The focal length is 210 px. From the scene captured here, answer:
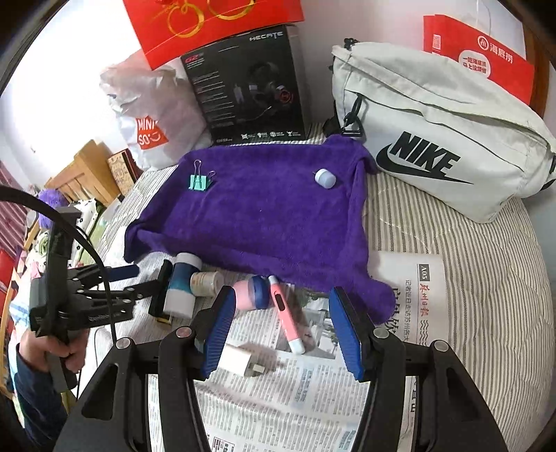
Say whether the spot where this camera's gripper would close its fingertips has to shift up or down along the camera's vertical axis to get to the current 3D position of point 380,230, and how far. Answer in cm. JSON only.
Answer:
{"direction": "up", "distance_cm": 4.4}

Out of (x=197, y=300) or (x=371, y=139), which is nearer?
(x=197, y=300)

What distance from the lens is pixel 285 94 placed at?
0.318 meters

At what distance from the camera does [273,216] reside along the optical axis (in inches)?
11.27

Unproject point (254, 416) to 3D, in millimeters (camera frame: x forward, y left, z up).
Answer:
(148, 27, -171)

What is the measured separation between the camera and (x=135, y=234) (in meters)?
0.280

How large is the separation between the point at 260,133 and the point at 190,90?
0.189 meters

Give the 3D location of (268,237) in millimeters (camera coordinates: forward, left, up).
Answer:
(268, 18, -2)

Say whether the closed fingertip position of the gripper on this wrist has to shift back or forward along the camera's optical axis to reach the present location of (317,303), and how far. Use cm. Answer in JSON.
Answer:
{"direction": "forward", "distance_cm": 8.5}

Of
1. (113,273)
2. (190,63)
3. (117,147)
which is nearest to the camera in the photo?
(113,273)

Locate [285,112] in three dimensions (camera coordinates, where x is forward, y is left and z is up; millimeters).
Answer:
(350, -6, 232)

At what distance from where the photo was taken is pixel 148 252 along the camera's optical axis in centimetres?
30.2

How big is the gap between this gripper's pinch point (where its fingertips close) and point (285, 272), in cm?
8.3

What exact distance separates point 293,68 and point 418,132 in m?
0.223

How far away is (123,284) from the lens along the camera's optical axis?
10.84 inches

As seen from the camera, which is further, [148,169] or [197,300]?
[148,169]

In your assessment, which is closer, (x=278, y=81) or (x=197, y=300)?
(x=197, y=300)

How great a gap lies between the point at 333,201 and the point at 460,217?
0.200m

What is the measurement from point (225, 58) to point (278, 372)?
46.4 cm

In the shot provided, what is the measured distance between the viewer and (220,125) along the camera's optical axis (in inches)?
15.70

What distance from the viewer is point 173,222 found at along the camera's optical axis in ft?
1.066

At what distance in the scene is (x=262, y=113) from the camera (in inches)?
14.21

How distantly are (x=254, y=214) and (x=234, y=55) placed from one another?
28.7 cm

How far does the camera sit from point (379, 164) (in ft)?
0.934

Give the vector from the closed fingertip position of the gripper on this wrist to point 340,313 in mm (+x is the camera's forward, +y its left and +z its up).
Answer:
(-33, -27, -1)

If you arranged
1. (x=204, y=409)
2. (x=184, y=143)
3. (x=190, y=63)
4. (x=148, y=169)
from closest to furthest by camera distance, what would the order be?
(x=204, y=409) < (x=190, y=63) < (x=184, y=143) < (x=148, y=169)

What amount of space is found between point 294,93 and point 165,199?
0.296 m
